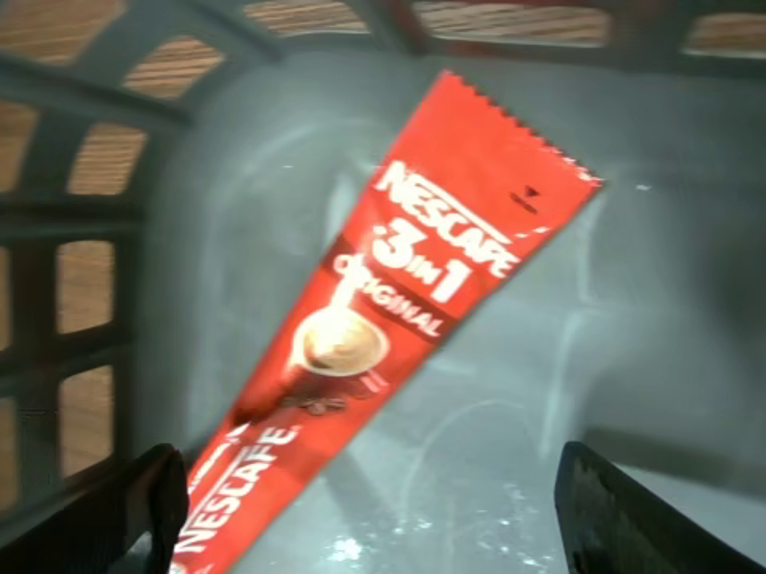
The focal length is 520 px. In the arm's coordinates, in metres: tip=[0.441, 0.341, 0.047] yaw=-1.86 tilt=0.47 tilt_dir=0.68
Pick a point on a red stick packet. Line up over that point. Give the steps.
Red stick packet: pixel (474, 192)
Where the gripper would land: (429, 393)
Offset right in the image ≈ 0.010 m
Offset up in the image ≈ 0.051 m
Image right, in the arm's axes = (cos(yaw), sin(yaw)) = (cos(-1.86), sin(-1.86)) = (-0.285, -0.958)
Image up, in the arm's axes = (-sin(yaw), cos(yaw)) = (0.958, -0.285)
Move = offset right × image right + offset up × image up = 0.010 × (-0.285, -0.958) + 0.051 × (0.958, -0.285) = (0.046, -0.024) m
New position = tip + move = (0.441, 0.341) + (0.046, -0.024) = (0.487, 0.317) m
Length of the move = √(0.046² + (-0.024)²) = 0.052 m
Lined up before the move (within 0.02 m)? 0.052 ≥ 0.02, so no
